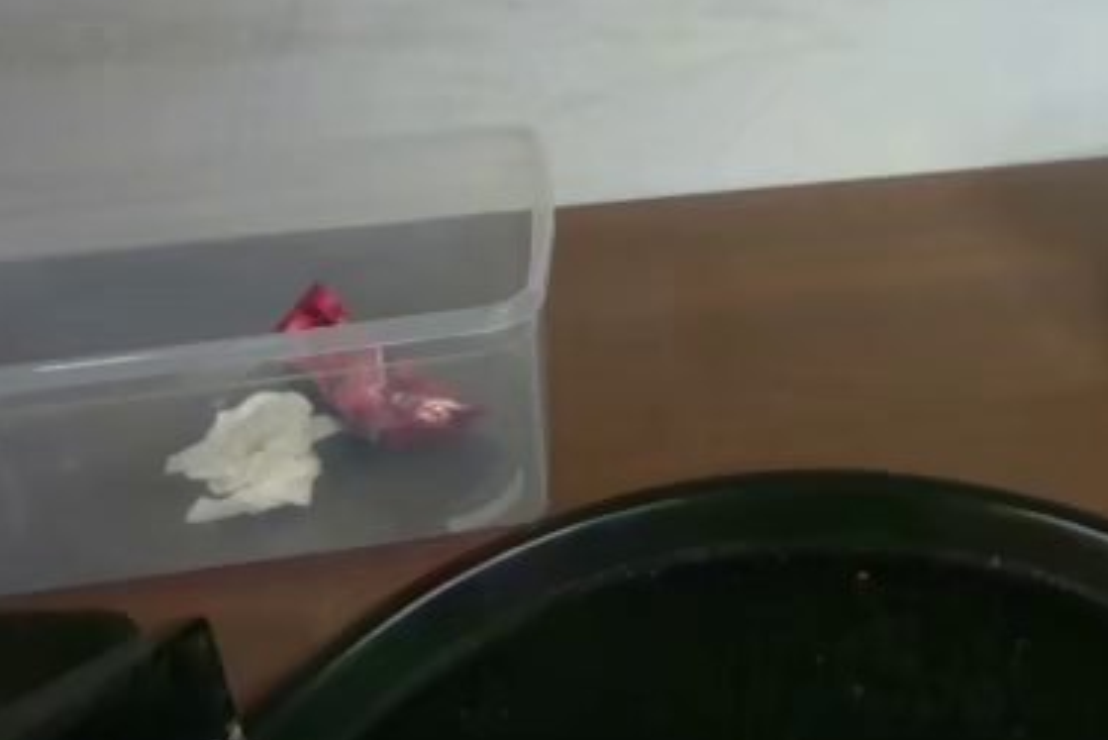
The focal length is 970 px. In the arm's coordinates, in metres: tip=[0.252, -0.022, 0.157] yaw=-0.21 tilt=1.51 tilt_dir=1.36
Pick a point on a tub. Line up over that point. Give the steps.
Tub: pixel (138, 367)
Where the gripper would land: below the picture
Offset right in the picture ~ -0.170 m
Offset up in the picture ~ 0.178 m
Picture right, in the arm's axes = (cos(yaw), sin(yaw)) = (cos(-0.21), sin(-0.21)) = (0.978, -0.208)
Picture up, in the arm's axes = (-sin(yaw), cos(yaw)) = (0.208, 0.978)
Move = offset right * picture right + offset up * picture up = -0.170 * (0.978, -0.208) + 0.178 * (0.208, 0.978) = (-0.129, 0.209) m
Target = tip + move = (0.252, -0.022) + (-0.129, 0.209) = (0.123, 0.187) m
Length of the move = sqrt((-0.129)**2 + 0.209**2) = 0.246 m
Lined up before the move (within 0.02 m)? 0.246 >= 0.02, so no
